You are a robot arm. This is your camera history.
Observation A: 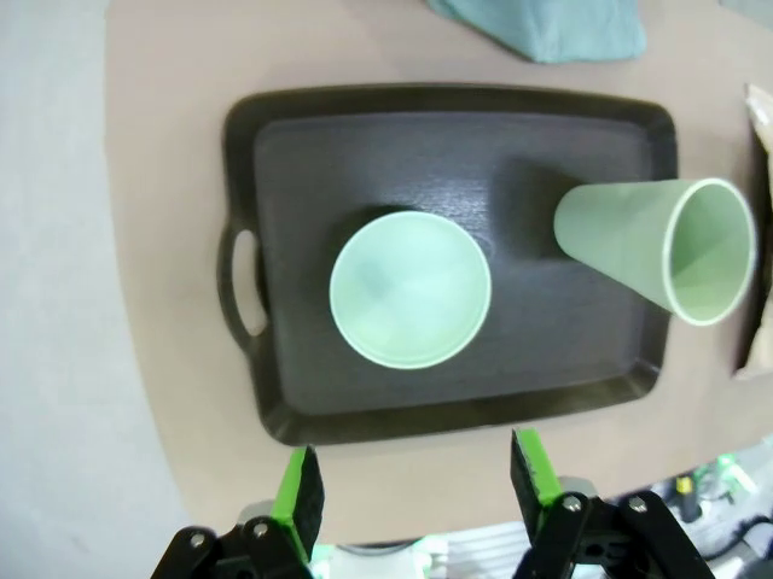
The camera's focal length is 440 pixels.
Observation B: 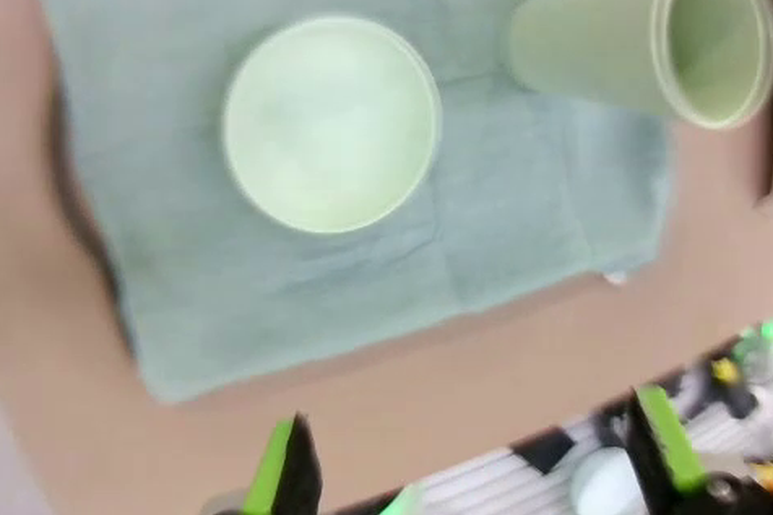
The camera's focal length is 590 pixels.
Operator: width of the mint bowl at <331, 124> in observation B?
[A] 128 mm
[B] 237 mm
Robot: [A] 128 mm
